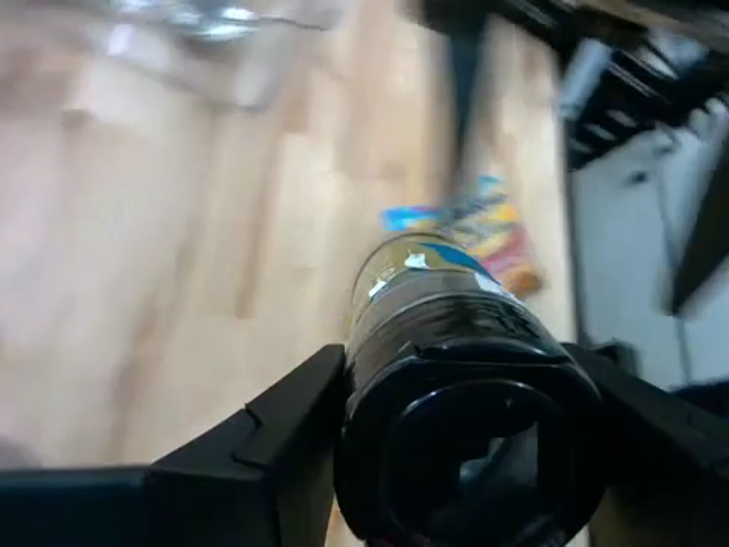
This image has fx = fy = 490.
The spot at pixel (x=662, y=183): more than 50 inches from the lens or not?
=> yes
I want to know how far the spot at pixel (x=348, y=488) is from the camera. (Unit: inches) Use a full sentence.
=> In camera coordinates, the spot at pixel (x=348, y=488) has a depth of 3.0 inches.
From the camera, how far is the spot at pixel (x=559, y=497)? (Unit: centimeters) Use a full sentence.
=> Relative to the camera, the spot at pixel (x=559, y=497) sits at a depth of 7.6 centimeters.
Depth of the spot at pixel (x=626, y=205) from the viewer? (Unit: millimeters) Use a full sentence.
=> The spot at pixel (x=626, y=205) has a depth from the camera of 2164 millimeters.
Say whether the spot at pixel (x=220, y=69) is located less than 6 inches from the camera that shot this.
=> no
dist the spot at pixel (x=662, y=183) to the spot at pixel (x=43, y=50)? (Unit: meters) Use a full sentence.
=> A straight line from the spot at pixel (x=662, y=183) to the spot at pixel (x=43, y=50) would be 2.708 meters long.
